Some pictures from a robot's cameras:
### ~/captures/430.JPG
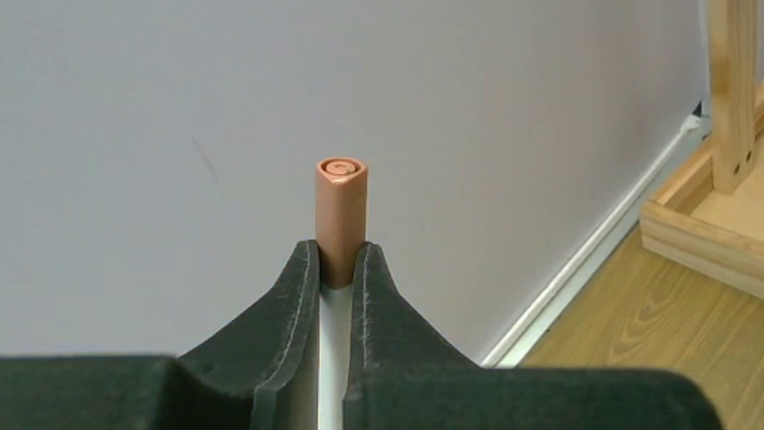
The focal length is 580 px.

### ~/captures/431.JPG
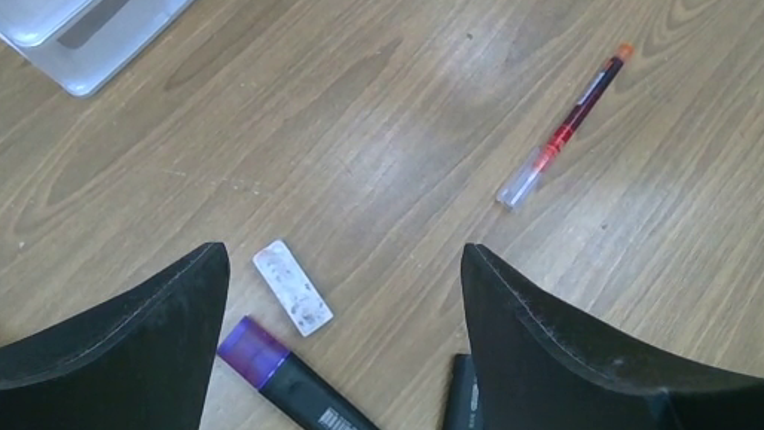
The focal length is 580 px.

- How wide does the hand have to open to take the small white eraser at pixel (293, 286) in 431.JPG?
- 2.1 cm
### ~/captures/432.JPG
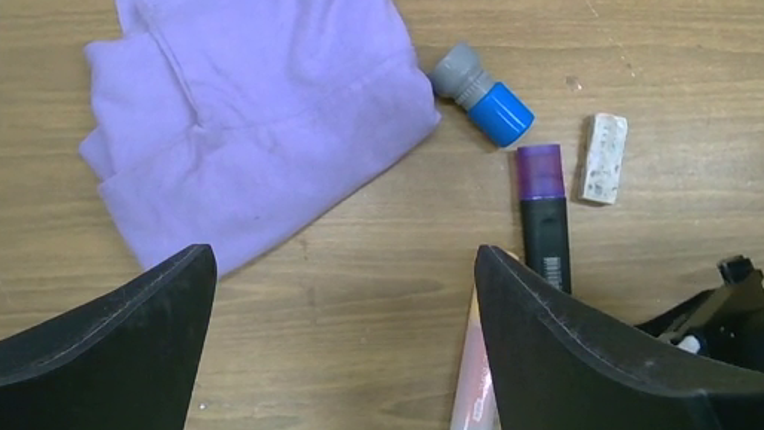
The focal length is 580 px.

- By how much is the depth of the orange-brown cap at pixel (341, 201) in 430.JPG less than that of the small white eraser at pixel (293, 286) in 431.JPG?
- 19.4 cm
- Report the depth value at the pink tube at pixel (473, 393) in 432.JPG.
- 33.1 cm
